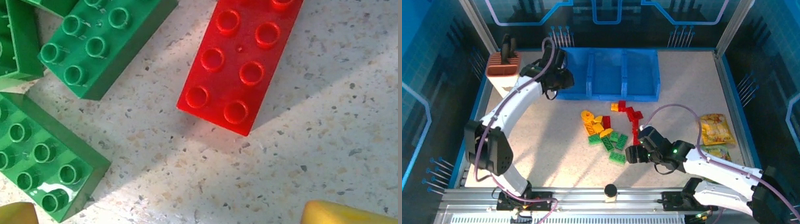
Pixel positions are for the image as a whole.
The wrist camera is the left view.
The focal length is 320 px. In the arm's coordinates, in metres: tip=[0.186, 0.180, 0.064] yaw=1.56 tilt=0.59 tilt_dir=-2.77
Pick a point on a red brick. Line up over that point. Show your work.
Red brick: at (242, 49)
Spot straight below the gripper: (196, 186)
Error right in the image ≈ 0.022 m
Error up in the image ≈ 0.057 m
Image right, in the arm's axes = (cos(yaw), sin(yaw)) = (cos(1.56), sin(1.56)) = (0.011, 1.000)
Image up, in the arm's axes = (-sin(yaw), cos(yaw)) = (-1.000, 0.011)
Move = error right × image right + error up × image up = 0.022 × (0.011, 1.000) + 0.057 × (-1.000, 0.011) = (-0.057, 0.023) m
Goal = tip + move = (0.186, 0.180) + (-0.057, 0.023) = (0.129, 0.203) m
Distance to move = √((-0.057)² + 0.023²) = 0.061 m
Lined up before the move (within 0.02 m)? 0.061 ≥ 0.02, so no
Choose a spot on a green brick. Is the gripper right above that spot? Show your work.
Green brick: at (37, 154)
Spot straight below the gripper: (196, 186)
Error right in the image ≈ -0.069 m
Error up in the image ≈ 0.015 m
Image right, in the arm's axes = (cos(yaw), sin(yaw)) = (cos(1.56), sin(1.56)) = (0.011, 1.000)
Image up, in the arm's axes = (-sin(yaw), cos(yaw)) = (-1.000, 0.011)
Move = error right × image right + error up × image up = -0.069 × (0.011, 1.000) + 0.015 × (-1.000, 0.011) = (-0.016, -0.069) m
Goal = tip + move = (0.186, 0.180) + (-0.016, -0.069) = (0.170, 0.111) m
Distance to move = √((-0.016)² + (-0.069)²) = 0.071 m
Lined up (within 0.02 m)? 0.071 ≥ 0.02, so no
